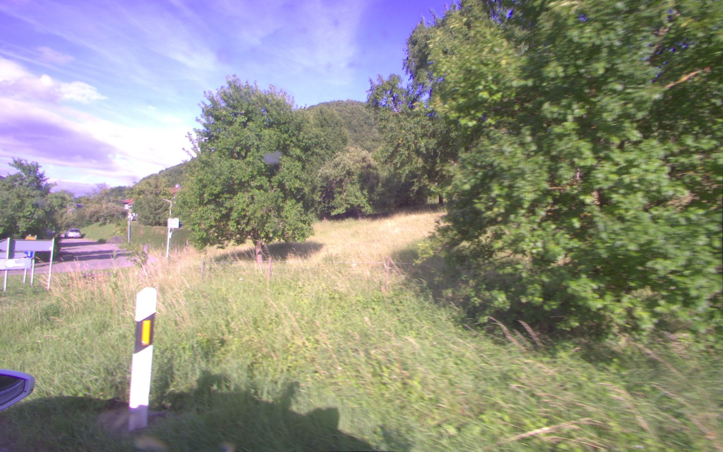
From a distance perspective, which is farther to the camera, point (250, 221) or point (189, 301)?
point (250, 221)

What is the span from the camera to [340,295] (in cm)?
768

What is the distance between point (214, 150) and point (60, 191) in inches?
665

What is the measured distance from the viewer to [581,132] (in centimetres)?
387

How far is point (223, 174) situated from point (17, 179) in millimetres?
20051

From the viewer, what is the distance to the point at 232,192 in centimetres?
1612

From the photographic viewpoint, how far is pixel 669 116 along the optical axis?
432 centimetres

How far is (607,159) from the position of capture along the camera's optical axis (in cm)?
365

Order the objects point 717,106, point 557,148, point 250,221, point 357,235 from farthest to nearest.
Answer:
point 357,235 → point 250,221 → point 717,106 → point 557,148

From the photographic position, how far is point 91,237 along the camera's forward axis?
58671 mm

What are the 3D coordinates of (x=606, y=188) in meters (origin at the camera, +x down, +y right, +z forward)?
(-0.41, 2.34, 3.53)

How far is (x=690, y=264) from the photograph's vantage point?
2.83 m

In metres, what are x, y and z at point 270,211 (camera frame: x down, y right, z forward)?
(-0.77, -3.46, 13.94)

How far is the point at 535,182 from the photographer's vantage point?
3.52m

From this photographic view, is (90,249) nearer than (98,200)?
Yes

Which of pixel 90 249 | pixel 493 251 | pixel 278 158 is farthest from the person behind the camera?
pixel 90 249

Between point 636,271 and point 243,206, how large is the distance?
40.5 ft

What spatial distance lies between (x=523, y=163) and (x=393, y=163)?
23.4 metres

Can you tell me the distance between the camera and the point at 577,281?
12.0 feet

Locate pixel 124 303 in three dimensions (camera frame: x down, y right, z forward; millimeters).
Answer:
(1182, -4168, 6495)

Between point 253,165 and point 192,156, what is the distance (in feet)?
8.29

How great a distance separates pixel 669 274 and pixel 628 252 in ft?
1.01
